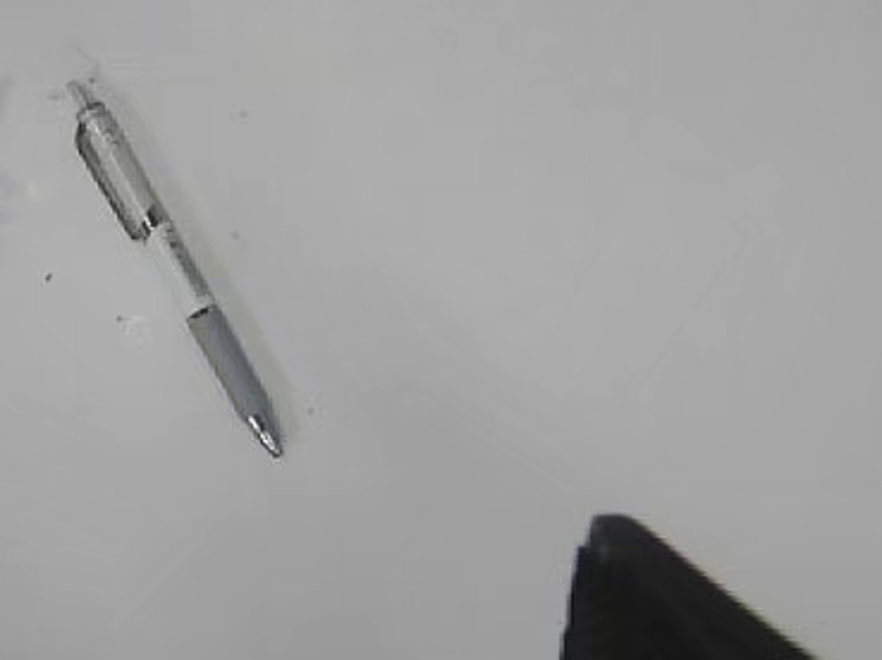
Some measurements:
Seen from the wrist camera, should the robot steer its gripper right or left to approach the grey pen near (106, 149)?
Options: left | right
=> left
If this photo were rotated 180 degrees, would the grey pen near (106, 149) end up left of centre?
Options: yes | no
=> no
